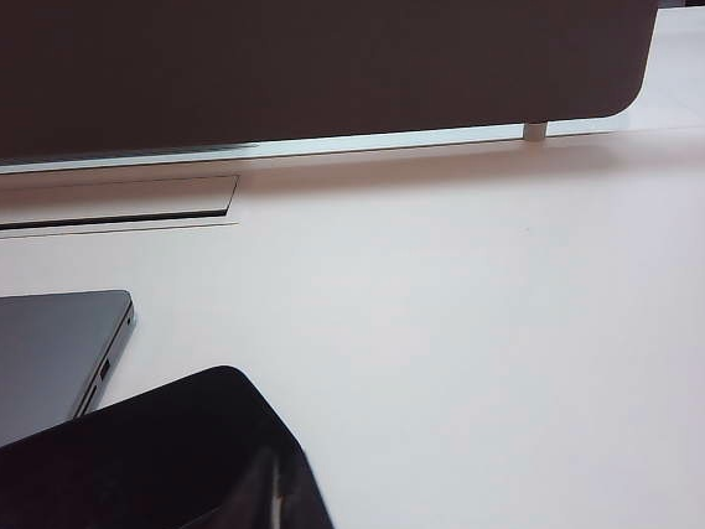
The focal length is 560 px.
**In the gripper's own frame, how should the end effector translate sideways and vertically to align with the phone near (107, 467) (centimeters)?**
Left by 9.5 centimetres / down by 12.9 centimetres.

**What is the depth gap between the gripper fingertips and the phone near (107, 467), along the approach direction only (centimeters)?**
Approximately 9.9 centimetres.

